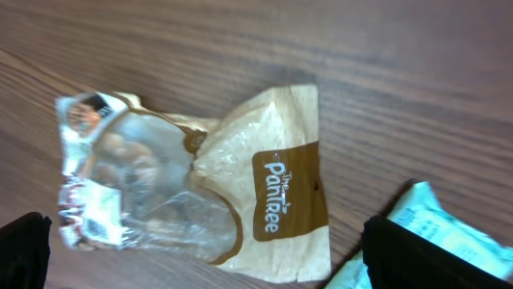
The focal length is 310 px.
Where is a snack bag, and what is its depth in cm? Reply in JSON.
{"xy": [193, 186], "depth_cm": 23.2}
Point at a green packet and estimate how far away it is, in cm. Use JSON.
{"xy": [419, 213], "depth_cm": 21.6}
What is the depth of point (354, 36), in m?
0.248
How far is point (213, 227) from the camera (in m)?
0.231
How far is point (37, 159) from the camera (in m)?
0.293
